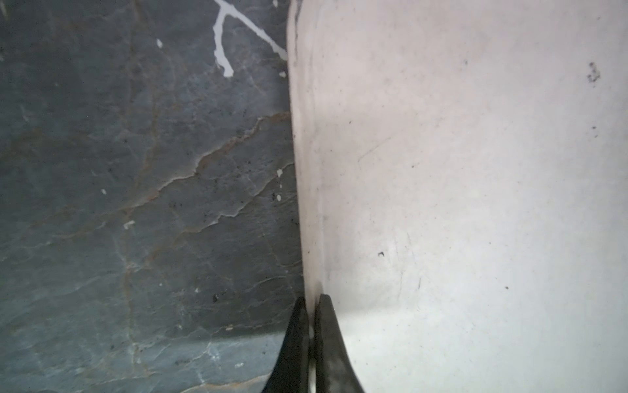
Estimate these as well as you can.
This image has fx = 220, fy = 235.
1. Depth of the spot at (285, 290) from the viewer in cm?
About 9.8 cm
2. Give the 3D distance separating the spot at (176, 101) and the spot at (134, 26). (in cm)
About 2.6 cm
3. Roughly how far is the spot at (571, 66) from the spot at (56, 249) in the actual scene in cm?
About 21.8 cm
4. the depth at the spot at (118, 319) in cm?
About 9.3 cm
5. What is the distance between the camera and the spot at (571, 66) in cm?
About 8.9 cm
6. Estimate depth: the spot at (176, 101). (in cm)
About 8.1 cm
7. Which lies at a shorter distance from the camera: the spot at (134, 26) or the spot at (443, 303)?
The spot at (134, 26)
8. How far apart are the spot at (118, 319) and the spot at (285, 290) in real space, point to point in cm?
About 7.1 cm
